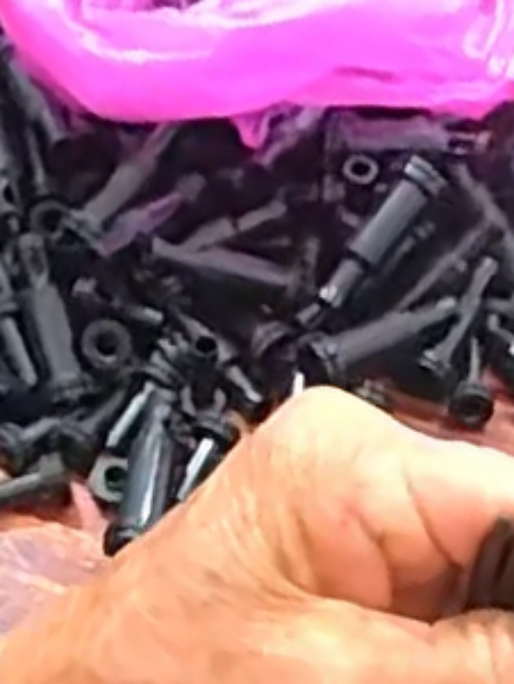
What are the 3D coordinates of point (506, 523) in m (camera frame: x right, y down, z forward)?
(0.043, 0.031, 0.223)

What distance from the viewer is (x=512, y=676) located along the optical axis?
22.4cm

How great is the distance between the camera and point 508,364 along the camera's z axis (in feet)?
1.71

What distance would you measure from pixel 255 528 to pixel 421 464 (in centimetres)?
3.1

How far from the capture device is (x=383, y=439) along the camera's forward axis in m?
0.23

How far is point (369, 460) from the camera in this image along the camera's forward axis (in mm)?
227

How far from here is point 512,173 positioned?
1.796 feet

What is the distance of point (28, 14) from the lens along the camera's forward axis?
1.739 feet

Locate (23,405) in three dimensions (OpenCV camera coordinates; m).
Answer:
(-0.088, 0.025, 0.503)

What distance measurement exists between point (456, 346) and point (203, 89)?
5.42 inches

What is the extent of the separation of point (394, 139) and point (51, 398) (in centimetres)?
17.3

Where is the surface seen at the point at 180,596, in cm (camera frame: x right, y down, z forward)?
(-1.3, 4.4, 22.5)

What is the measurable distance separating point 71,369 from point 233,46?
5.22 inches

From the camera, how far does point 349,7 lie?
50.6 centimetres

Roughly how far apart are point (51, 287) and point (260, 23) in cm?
12.5

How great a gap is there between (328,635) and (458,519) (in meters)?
0.03

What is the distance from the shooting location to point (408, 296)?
525mm

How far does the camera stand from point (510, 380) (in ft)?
1.71
